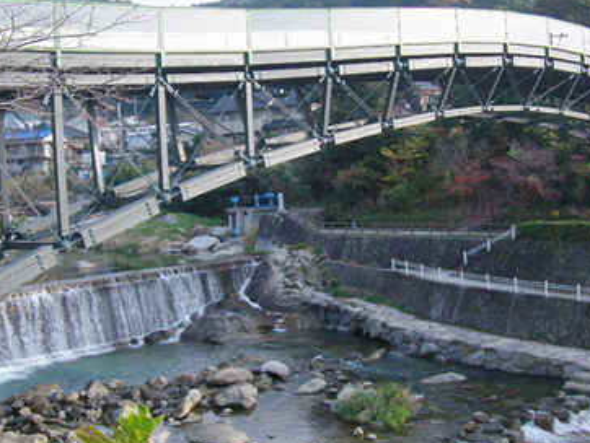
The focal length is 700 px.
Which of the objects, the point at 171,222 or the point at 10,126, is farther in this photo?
the point at 171,222

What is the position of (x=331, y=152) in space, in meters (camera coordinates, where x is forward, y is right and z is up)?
(35.42, 1.88, 3.55)

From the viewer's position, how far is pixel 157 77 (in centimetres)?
1277

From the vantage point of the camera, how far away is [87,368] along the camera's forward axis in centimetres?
1854

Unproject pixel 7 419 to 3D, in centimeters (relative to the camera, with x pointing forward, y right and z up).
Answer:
(1425, -573, -394)

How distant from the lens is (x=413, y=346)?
1927 cm

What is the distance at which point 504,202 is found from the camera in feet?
90.4

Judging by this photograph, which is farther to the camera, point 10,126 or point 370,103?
point 370,103

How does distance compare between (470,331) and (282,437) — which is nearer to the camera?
(282,437)

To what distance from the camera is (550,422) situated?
42.7 ft

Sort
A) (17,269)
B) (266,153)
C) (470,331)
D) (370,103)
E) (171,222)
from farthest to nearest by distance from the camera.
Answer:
(171,222) → (370,103) → (470,331) → (266,153) → (17,269)

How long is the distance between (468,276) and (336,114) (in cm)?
1507

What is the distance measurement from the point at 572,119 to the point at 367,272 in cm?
866

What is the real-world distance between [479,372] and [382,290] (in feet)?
23.9

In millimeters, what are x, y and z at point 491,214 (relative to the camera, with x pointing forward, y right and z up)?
(27301, 7786, 297)

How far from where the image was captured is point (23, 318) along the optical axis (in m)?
20.1

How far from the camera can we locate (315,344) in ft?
67.8

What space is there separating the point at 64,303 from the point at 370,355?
367 inches

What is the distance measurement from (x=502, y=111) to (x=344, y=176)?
1395 cm

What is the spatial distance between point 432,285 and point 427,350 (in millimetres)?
3563

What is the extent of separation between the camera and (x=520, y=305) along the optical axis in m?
18.8

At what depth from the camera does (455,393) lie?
15.3m

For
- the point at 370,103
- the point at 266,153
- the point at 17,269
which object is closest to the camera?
the point at 17,269
